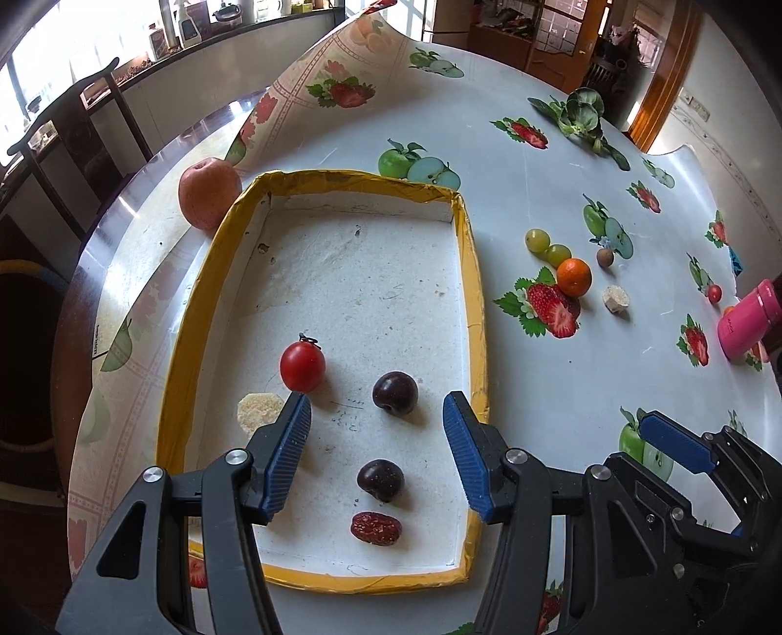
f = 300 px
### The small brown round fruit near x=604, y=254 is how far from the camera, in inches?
Approx. 10.0 in

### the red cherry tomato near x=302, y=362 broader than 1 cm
Yes

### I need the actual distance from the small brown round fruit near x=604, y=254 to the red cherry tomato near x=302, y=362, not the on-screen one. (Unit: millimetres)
Approx. 319 mm

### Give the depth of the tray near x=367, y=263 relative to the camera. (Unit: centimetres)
Approx. 24.8 cm

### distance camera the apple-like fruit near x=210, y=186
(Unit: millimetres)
Approx. 231 mm

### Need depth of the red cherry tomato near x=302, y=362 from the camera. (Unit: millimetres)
Approx. 180 mm

